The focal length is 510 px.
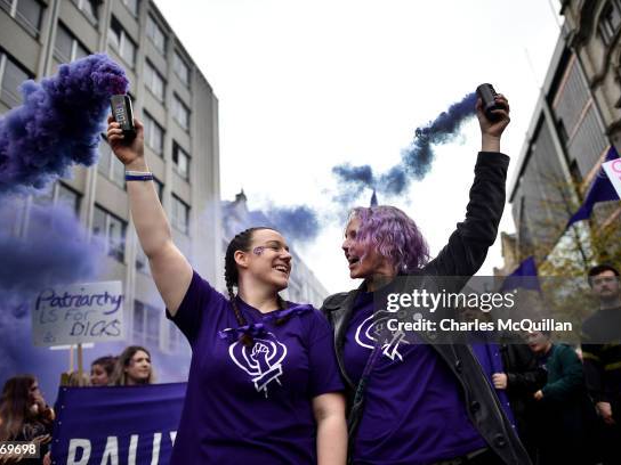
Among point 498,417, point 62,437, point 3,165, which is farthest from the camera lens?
point 3,165

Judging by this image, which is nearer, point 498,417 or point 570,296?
point 498,417

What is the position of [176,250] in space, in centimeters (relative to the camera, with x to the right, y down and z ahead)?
(-50, 7, 190)

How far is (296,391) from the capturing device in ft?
5.82

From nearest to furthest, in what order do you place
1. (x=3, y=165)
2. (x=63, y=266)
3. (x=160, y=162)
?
(x=3, y=165)
(x=63, y=266)
(x=160, y=162)

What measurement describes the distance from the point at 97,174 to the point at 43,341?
8553 mm

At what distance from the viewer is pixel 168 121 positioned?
60.7ft

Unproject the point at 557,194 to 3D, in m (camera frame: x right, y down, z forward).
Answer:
(14.35, -2.22, 29.56)

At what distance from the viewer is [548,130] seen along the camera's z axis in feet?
102

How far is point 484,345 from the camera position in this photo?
3.21m

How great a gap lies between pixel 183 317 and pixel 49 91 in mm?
6514

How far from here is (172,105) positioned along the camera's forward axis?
19.2m

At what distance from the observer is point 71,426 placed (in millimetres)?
3254

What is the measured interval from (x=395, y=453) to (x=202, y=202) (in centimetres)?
1848

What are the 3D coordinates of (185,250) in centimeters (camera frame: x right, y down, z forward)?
(-429, 61, 1747)

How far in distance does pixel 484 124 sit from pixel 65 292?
614 centimetres

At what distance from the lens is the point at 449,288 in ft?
6.79

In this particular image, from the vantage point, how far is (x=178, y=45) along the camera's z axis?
810 inches

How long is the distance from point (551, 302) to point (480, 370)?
18277mm

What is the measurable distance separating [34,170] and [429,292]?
24.3ft

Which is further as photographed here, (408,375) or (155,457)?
(155,457)

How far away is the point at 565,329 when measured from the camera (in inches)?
184

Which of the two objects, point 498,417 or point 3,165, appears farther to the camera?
point 3,165
